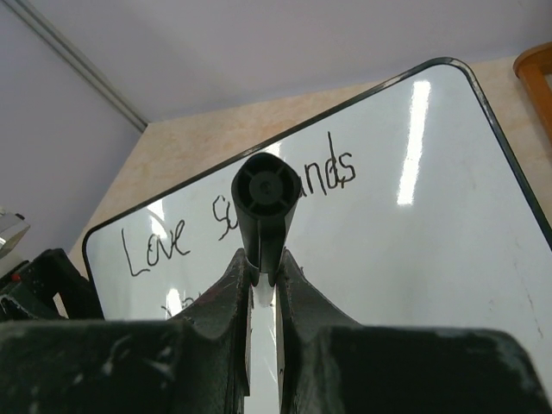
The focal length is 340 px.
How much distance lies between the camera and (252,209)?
0.072 m

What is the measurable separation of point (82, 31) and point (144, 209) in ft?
1.946

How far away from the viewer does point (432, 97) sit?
25.6 centimetres

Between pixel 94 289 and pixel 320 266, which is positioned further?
pixel 94 289

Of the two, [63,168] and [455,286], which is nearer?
[455,286]

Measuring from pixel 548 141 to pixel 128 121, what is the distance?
2.947 ft

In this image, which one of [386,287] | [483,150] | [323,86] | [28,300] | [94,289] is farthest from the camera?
[323,86]

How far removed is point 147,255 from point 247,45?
45.0 centimetres

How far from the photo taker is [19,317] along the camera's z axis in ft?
1.046

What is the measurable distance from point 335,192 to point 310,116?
0.357 m

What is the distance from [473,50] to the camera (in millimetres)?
498

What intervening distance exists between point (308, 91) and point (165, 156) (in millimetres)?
352

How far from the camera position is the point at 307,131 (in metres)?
0.298

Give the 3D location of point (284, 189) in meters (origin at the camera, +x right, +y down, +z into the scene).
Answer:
(0.002, -0.004, 0.072)

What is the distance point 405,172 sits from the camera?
0.865 ft

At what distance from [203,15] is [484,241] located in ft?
1.896

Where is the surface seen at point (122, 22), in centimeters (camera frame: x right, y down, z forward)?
(-30.5, -37.1, 66.2)

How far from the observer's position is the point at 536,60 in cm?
41.9

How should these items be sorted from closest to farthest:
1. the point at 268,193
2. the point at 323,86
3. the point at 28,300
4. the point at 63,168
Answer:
the point at 268,193 < the point at 28,300 < the point at 323,86 < the point at 63,168

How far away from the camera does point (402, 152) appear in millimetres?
265

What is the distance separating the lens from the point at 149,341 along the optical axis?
0.112 feet

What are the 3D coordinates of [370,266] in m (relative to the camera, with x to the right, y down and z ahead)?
(0.078, 0.047, 0.280)

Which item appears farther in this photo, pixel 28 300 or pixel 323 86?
pixel 323 86
